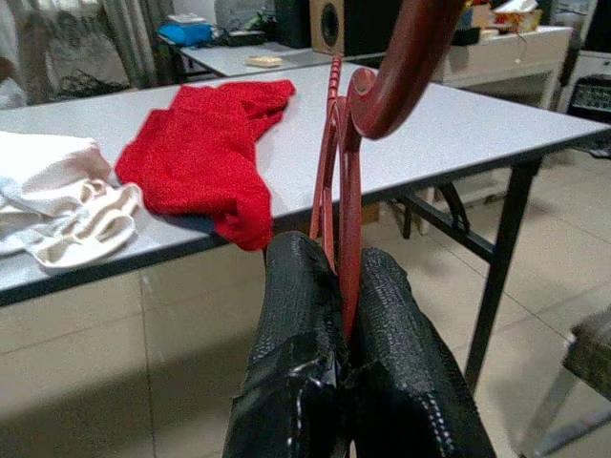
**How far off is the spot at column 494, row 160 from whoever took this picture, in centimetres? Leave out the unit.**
44.2

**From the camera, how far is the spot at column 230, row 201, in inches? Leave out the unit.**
11.8

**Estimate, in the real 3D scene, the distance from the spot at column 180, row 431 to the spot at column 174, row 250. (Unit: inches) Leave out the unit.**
29.0

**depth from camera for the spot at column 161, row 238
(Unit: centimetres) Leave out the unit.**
33.2

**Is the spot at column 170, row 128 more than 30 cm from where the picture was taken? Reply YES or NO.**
YES

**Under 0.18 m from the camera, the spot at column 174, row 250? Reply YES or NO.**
NO

